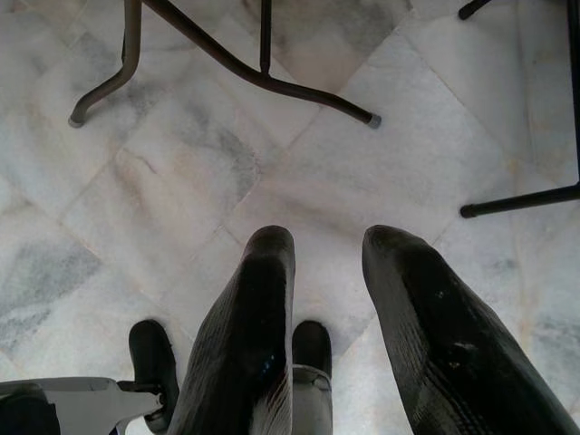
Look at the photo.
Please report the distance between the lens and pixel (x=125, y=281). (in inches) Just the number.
26.9

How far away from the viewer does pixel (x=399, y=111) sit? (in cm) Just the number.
69.9

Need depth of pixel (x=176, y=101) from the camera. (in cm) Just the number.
74.6

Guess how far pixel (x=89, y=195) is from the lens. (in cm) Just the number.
72.7

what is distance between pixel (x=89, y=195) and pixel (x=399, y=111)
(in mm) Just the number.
630

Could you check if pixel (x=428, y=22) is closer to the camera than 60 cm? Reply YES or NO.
NO

